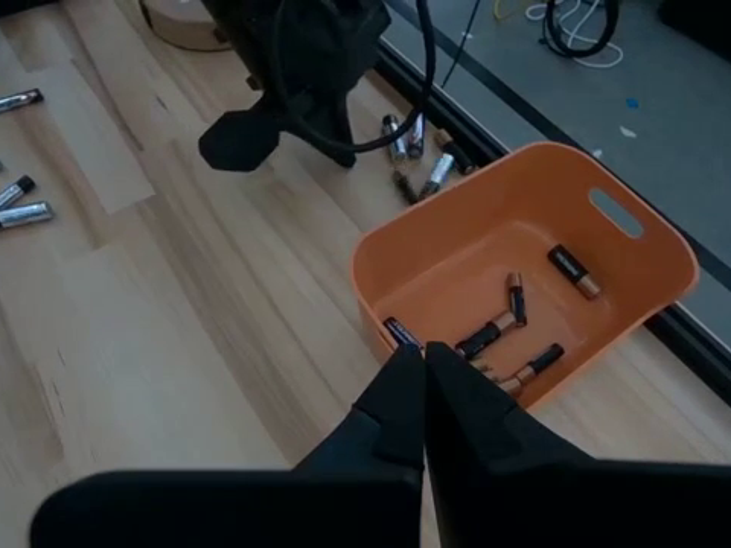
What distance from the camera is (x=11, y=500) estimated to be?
0.290m

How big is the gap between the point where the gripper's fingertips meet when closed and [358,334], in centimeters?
25.3

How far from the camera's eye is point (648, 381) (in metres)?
0.357

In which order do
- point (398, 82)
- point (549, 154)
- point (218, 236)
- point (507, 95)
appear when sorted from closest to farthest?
point (549, 154), point (218, 236), point (398, 82), point (507, 95)

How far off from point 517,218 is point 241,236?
0.225 metres

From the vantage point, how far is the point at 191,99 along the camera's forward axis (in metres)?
0.470

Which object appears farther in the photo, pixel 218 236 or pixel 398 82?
pixel 398 82

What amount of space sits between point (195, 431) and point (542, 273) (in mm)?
281

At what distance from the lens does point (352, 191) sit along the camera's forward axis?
42.8cm

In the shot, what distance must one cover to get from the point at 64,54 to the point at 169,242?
26.5 cm

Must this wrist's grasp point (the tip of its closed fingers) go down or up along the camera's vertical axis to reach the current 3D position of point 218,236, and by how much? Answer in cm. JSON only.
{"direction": "up", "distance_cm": 4.8}

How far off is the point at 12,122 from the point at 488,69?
1736mm

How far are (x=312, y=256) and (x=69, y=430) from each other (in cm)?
20.2

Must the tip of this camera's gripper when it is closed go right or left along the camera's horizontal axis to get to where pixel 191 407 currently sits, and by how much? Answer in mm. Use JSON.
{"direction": "left", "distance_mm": 125}

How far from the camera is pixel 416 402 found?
0.076m

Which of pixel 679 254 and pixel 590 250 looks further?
pixel 590 250

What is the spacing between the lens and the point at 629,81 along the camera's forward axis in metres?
1.879

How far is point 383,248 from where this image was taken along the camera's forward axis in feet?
1.084

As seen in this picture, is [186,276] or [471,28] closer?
[186,276]

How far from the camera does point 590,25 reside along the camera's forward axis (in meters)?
1.979

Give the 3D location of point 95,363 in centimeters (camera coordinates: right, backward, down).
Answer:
(-18.5, -33.6, 6.1)

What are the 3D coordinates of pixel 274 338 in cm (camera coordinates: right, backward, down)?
(-6.5, -35.4, 4.6)

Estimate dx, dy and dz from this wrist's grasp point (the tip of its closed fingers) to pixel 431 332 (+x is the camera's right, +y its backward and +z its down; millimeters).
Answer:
(39, -254, 24)

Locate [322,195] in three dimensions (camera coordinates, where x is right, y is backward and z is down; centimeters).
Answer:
(-3.7, -42.4, -6.7)

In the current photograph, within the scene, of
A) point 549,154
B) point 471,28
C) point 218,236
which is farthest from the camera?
point 471,28

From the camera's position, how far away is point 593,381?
0.354 metres

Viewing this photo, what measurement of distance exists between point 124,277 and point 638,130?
73.09 inches
